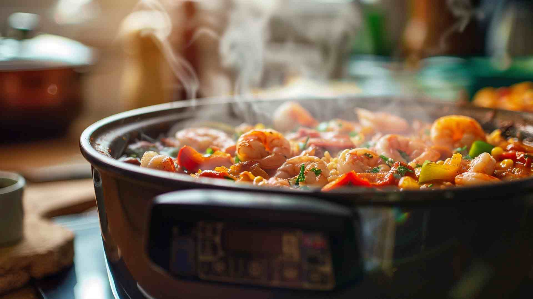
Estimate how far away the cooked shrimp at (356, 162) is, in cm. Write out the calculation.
Edge pixels: (336, 163), (381, 160)
Physical size ≈ 3.1 cm
Apparent size = √((381 - 336)² + (163 - 160)²) = 45 px
Focal length ≈ 1080 px
Depth = focal length × physical size / apparent size = 1080 × 3.1 / 45 = 74.4 cm
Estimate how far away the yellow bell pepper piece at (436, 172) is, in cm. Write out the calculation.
Edge pixels: (420, 169), (459, 169)
Physical size ≈ 2.6 cm
Apparent size = 459 - 420 = 39 px
Depth = focal length × physical size / apparent size = 1080 × 2.6 / 39 = 72.0 cm
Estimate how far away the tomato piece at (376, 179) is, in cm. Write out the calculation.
Edge pixels: (360, 178), (395, 176)
Physical size ≈ 2.3 cm
Apparent size = √((395 - 360)² + (178 - 176)²) = 35 px
Depth = focal length × physical size / apparent size = 1080 × 2.3 / 35 = 71.0 cm
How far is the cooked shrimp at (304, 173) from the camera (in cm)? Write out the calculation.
Edge pixels: (276, 171), (329, 174)
Physical size ≈ 3.6 cm
Apparent size = √((329 - 276)² + (174 - 171)²) = 53 px
Depth = focal length × physical size / apparent size = 1080 × 3.6 / 53 = 73.4 cm
